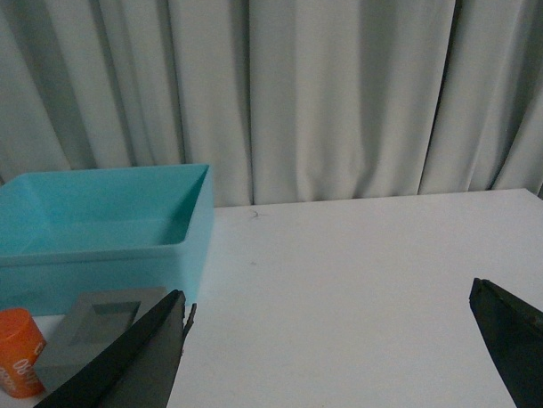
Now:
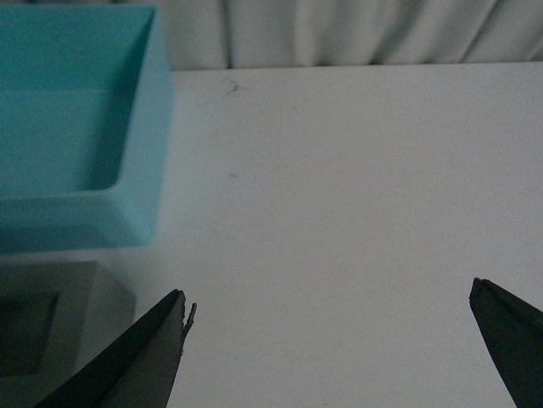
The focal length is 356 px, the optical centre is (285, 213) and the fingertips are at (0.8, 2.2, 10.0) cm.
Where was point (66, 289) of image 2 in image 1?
[144, 299]
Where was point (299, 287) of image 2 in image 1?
[302, 328]
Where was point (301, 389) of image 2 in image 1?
[303, 396]
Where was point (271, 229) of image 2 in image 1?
[281, 294]
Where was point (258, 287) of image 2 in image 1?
[270, 329]
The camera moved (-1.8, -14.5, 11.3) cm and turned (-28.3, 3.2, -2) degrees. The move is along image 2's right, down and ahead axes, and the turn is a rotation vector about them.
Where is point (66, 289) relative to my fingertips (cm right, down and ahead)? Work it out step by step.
In image 1: (144, 299)
Lens distortion: small
Without the rotation = (144, 299) rotated by (28.3, -3.2, 2) degrees = (119, 114)
Shift in y = 114 - 289 = -175 px
Pixels from centre = 114 - 213 = -99 px
Depth = (focal length * move down - pixels from centre * move ahead) / shift = (356 * (-14.5) - (-99) * 11.3) / (-175) = (-5162 - (-1118.7)) / (-175) = -4043.3 / (-175) = 23.1 cm
Right of the camera ≈ -14.4 cm
Down from the camera ≈ 5.0 cm
Offset = (right, down, depth) - fingertips = (-14.4, 5.0, 23.1) - (0.8, 2.2, 10.0) = (-15.2, 2.8, 13.1) cm
Between the fingers? no
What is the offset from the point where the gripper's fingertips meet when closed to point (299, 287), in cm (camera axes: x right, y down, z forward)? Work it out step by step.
In image 1: (302, 328)
Lens distortion: small
Without the rotation = (302, 328) rotated by (28.3, -3.2, 2) degrees = (281, 148)
Shift in y = 148 - 287 = -139 px
Pixels from centre = 148 - 213 = -65 px
Depth = (focal length * move down - pixels from centre * move ahead) / shift = (356 * (-14.5) - (-65) * 11.3) / (-139) = (-5162 - (-734.5)) / (-139) = -4427.5 / (-139) = 31.9 cm
Right of the camera = (x - centre x) * depth / focal length = (299 - 285) * 31.9 / 356 = 1.3 cm
Down from the camera = (y - centre y) * depth / focal length = (287 - 213) * 31.9 / 356 = 6.6 cm
Offset = (right, down, depth) - fingertips = (1.3, 6.6, 31.9) - (0.8, 2.2, 10.0) = (0.5, 4.4, 21.9) cm
Between the fingers? no
